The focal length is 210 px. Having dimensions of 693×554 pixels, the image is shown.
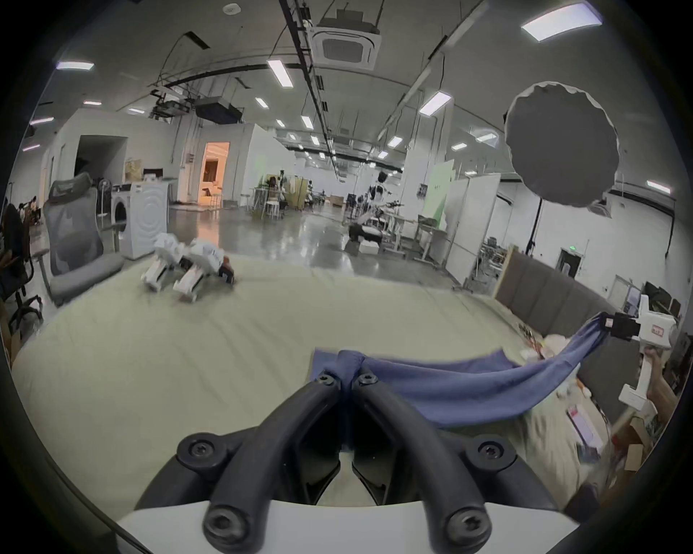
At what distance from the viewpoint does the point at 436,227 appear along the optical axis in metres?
3.56

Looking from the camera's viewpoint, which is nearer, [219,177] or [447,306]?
[447,306]

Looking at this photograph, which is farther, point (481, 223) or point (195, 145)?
point (195, 145)

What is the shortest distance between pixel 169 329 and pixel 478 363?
2.910 feet

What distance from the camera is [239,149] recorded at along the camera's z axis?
5267 mm

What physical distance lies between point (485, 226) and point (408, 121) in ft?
17.41

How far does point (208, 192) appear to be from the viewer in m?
5.58

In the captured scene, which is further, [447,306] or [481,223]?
[481,223]

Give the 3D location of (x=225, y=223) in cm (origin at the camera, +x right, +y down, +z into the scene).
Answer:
(-304.7, -135.1, 445.7)

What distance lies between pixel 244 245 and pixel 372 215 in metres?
2.47

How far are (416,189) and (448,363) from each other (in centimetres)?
583.1

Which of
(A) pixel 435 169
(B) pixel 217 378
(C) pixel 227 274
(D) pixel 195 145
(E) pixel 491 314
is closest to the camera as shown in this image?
(B) pixel 217 378

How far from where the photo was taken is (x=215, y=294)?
62.5 cm

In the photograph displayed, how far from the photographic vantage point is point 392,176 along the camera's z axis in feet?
21.92

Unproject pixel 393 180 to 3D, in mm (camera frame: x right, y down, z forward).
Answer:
(1662, -3509, 6722)

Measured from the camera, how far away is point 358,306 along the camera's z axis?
29.65 inches

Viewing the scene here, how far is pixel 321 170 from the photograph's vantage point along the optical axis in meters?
6.78

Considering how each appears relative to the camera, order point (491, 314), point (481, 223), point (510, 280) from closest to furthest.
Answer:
point (491, 314) < point (510, 280) < point (481, 223)

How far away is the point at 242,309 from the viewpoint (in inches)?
23.00

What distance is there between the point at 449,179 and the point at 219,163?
6.93m

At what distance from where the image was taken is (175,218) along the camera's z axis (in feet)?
14.57

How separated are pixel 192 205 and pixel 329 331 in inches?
300.84

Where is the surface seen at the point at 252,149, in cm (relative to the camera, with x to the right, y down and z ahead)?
(-310.2, -421.0, 543.2)
